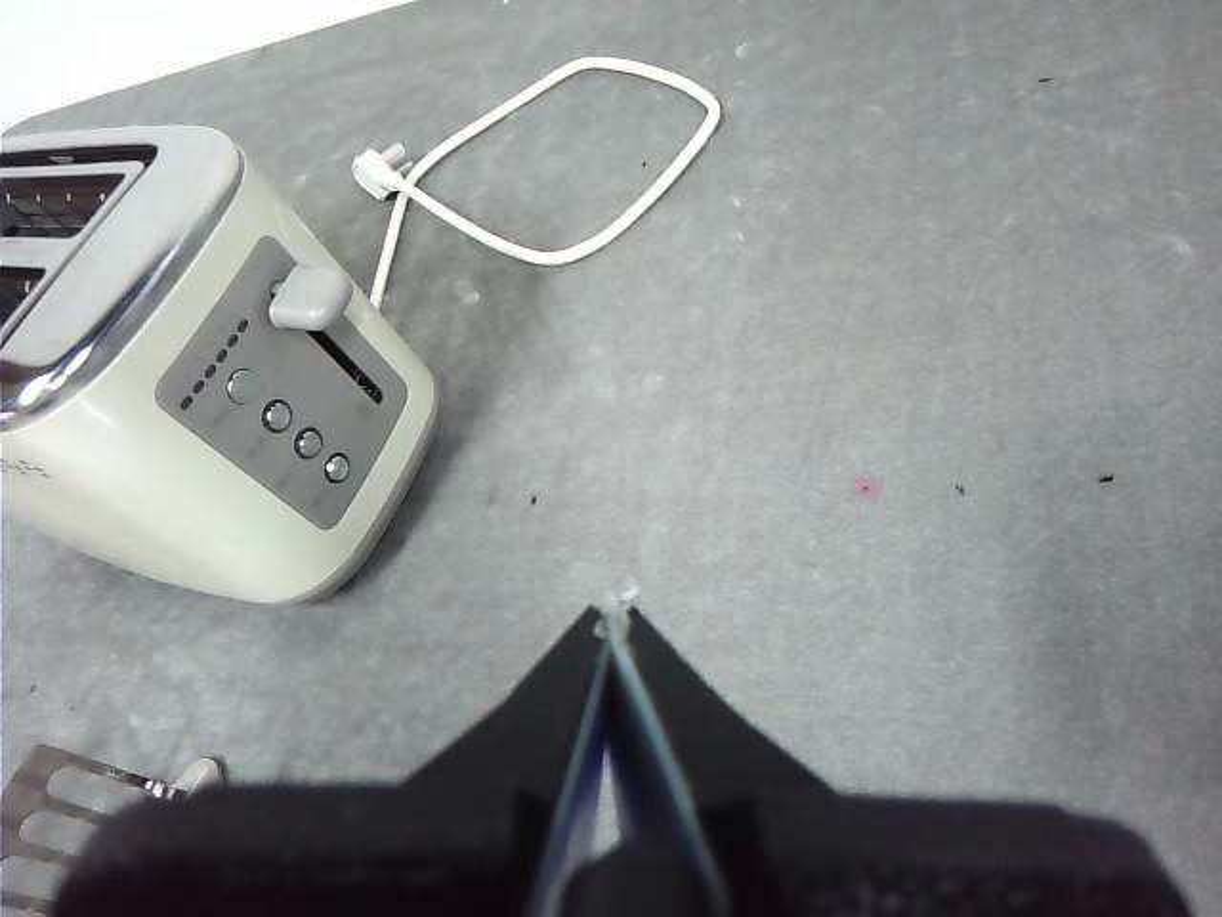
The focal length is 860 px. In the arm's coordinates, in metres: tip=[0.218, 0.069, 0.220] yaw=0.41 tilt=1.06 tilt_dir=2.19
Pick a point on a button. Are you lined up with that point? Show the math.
Button: pixel (277, 415)
Spot straight below the gripper: (832, 890)
Error right in the picture ≈ -0.188 m
Error up in the picture ≈ 0.168 m
Picture right, in the arm's axes = (cos(yaw), sin(yaw)) = (cos(0.41), sin(0.41)) = (0.917, 0.399)
Picture up, in the arm's axes = (-sin(yaw), cos(yaw)) = (-0.399, 0.917)
Move = error right × picture right + error up × picture up = -0.188 × (0.917, 0.399) + 0.168 × (-0.399, 0.917) = (-0.239, 0.079) m
Target = tip + move = (0.218, 0.069) + (-0.239, 0.079) = (-0.021, 0.148) m
Distance to move = √((-0.239)² + 0.079²) = 0.252 m
Lined up (within 0.02 m)? 0.252 ≥ 0.02, so no
